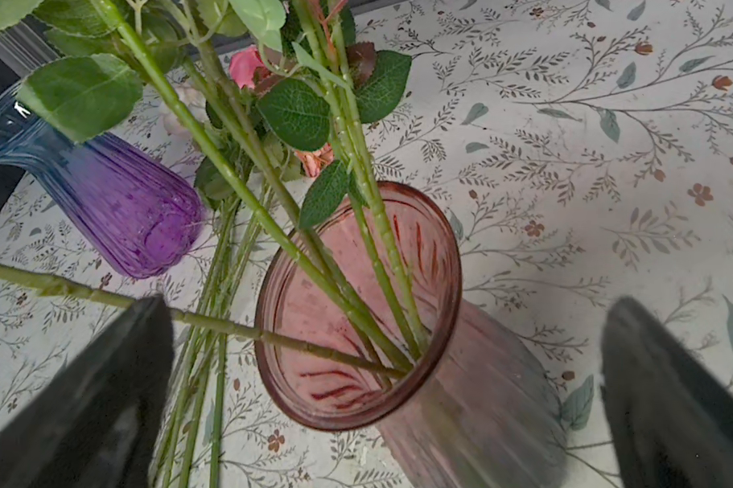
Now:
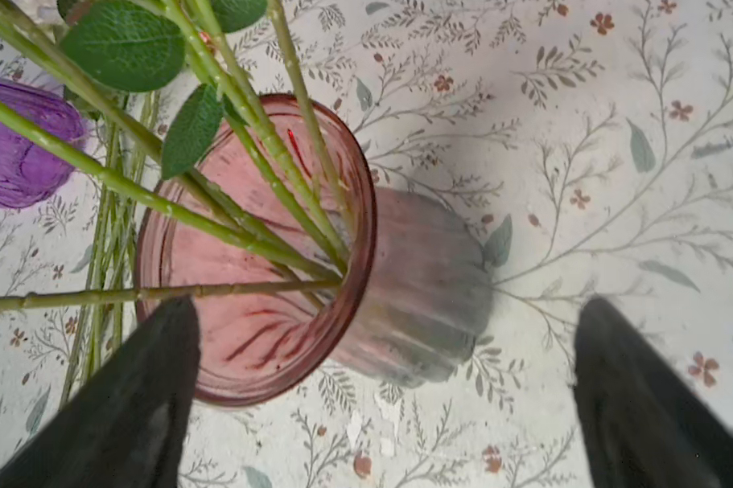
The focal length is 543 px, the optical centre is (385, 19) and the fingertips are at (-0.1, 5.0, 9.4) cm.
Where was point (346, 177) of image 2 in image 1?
[438, 272]
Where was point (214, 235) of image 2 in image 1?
[323, 291]
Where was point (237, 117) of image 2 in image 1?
[358, 195]
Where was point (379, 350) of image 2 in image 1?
[443, 460]
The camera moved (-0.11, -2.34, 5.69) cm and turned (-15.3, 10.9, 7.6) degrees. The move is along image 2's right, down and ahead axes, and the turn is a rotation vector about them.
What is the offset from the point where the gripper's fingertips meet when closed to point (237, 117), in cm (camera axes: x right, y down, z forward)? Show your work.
In image 1: (358, 195)
Lens distortion: small, but non-square pixels can throw off triangulation
Estimated depth ≈ 21.2 cm
Right of the camera ≈ -5.8 cm
Down from the camera ≈ 3.6 cm
From the fingertips = (right, down, depth) - fingertips = (-5.8, 3.6, 21.2) - (-0.1, 5.0, 9.4) = (-5.7, -1.4, 11.8) cm
Would the fingertips close on that exact spot? no
